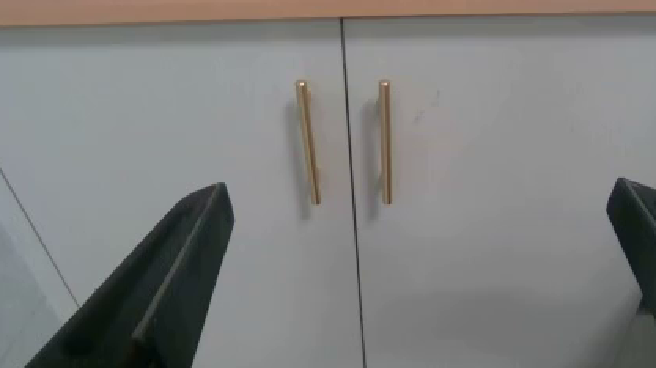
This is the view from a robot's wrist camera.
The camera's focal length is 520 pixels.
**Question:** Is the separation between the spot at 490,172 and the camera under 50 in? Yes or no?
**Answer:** yes

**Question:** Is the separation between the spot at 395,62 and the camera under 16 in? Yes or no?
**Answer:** no

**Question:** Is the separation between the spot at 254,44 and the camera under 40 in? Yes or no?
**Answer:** yes

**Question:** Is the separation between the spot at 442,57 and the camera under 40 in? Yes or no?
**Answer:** yes

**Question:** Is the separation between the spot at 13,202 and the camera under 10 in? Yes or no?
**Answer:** no

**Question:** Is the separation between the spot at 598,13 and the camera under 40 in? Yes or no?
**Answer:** yes

